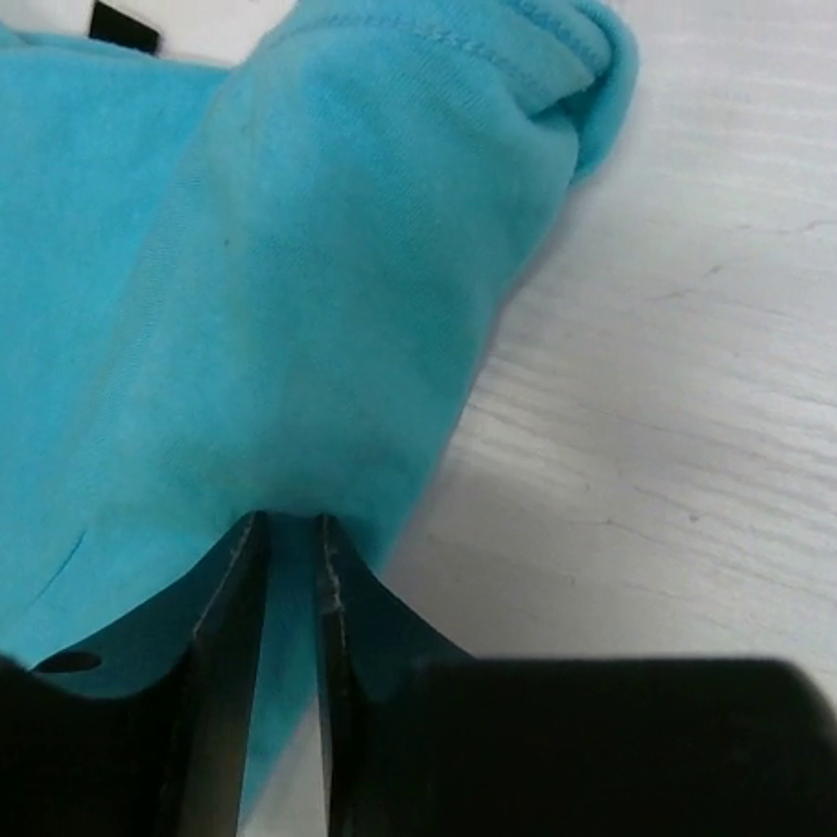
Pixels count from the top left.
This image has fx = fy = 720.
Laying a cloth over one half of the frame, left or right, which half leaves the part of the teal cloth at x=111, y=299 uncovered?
right

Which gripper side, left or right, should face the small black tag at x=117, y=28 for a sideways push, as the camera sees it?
left

